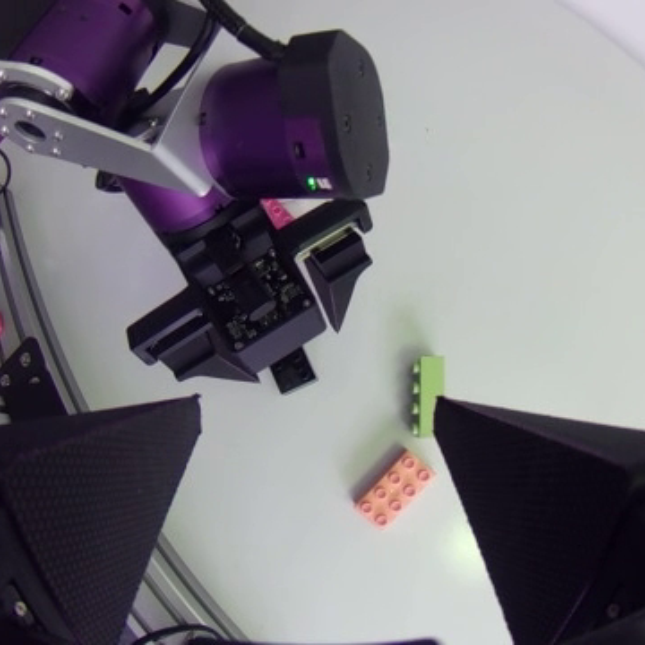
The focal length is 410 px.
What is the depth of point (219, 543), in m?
0.305
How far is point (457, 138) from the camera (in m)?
0.389
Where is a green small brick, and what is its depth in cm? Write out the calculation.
Position in the image: (432, 364)
Endpoints: (426, 436), (430, 357)
Apparent span = √((430 - 426)² + (436 - 357)²) = 79 px
Actual span ≈ 6.0 cm
Depth = focal length × actual span / apparent span = 410 × 6.0 / 79 = 31.1 cm
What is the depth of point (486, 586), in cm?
27.0
